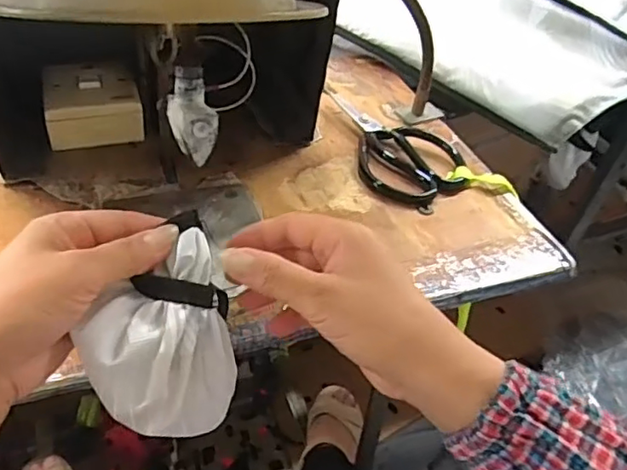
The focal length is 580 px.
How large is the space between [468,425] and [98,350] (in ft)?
0.600

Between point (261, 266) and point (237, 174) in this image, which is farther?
point (237, 174)

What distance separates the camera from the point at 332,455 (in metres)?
0.812

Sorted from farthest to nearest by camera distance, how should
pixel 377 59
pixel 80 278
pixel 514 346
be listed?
pixel 514 346 → pixel 377 59 → pixel 80 278

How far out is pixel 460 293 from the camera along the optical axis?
1.533ft

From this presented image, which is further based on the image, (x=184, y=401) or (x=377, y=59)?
(x=377, y=59)

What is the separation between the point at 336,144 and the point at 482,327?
1019 mm

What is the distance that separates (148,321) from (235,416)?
0.960 meters

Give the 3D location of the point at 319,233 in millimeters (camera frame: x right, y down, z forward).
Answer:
(3, -1, 326)

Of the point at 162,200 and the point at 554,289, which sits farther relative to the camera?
the point at 554,289

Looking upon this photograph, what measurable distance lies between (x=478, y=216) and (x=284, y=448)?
777 mm

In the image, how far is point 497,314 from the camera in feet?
4.909

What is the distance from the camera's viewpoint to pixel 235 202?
20.03 inches

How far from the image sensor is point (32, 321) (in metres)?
0.255

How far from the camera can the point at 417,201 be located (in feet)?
1.787

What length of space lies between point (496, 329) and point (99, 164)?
1207mm

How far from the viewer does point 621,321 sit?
1.480 metres

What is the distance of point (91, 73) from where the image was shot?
0.551 metres

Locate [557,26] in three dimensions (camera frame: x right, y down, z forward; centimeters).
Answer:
(31.9, -27.3, 77.8)

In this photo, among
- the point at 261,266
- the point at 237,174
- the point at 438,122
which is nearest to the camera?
the point at 261,266

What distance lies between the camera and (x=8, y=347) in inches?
9.79

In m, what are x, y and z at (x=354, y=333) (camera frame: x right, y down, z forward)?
(0.020, 0.049, 0.288)

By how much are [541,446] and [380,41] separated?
0.573 meters
